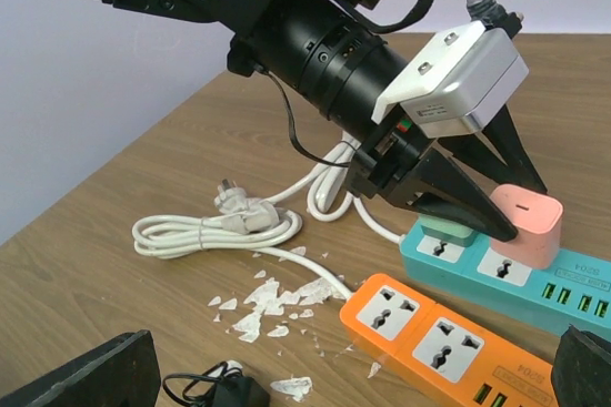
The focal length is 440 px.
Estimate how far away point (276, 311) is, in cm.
36.6
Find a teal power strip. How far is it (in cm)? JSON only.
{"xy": [583, 291], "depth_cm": 27.2}
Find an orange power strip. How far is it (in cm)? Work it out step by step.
Location: (480, 376)
Edges: (441, 402), (491, 333)
Apparent size = sqrt((491 - 441)^2 + (402 - 333)^2) = 85 px
Real size: about 5.2 cm
Depth = focal length * real size / apparent size = 440 * 5.2 / 85 = 26.9 cm
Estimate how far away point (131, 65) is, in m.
0.70
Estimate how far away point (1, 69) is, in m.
0.57
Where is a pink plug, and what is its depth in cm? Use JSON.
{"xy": [532, 212], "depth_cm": 25.3}
